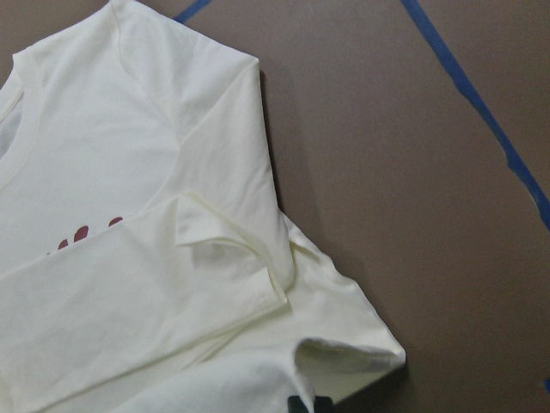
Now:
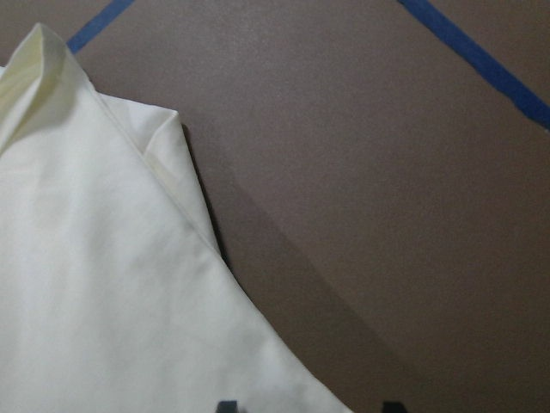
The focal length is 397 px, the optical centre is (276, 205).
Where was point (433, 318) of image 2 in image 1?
[377, 196]
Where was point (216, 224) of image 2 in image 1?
[271, 128]
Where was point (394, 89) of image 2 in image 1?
[388, 63]
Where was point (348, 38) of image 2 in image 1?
[369, 26]
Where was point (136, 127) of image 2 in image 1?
[234, 63]
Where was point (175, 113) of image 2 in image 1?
[257, 60]
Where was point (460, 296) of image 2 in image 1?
[394, 187]
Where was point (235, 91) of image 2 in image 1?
[295, 49]
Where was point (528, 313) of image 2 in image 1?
[427, 201]
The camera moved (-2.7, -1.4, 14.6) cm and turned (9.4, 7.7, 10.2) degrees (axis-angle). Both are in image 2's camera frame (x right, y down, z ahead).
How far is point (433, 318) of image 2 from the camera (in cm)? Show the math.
Same point in image 1: (377, 196)
Lens distortion: small
With the camera's turn undone = (377, 196) rotated by (-9.4, -7.7, -10.2) degrees = (325, 248)
Disparity in x = 325 - 433 = -108 px
Pixels from centre = 325 - 276 = 49 px
Depth = (focal length × move right - pixels from centre × move ahead) / disparity = (397 × (-2.7) - 49 × 14.6) / (-108) = (-1071.9 - 715.4) / (-108) = -1787.3 / (-108) = 16.5 cm
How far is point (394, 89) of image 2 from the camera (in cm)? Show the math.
Same point in image 1: (388, 63)
Lens distortion: small
With the camera's turn undone = (388, 63) rotated by (-9.4, -7.7, -10.2) degrees = (309, 124)
Disparity in x = 309 - 394 = -85 px
Pixels from centre = 309 - 276 = 33 px
Depth = (focal length × move right - pixels from centre × move ahead) / disparity = (397 × (-2.7) - 33 × 14.6) / (-85) = (-1071.9 - 481.8) / (-85) = -1553.7 / (-85) = 18.3 cm
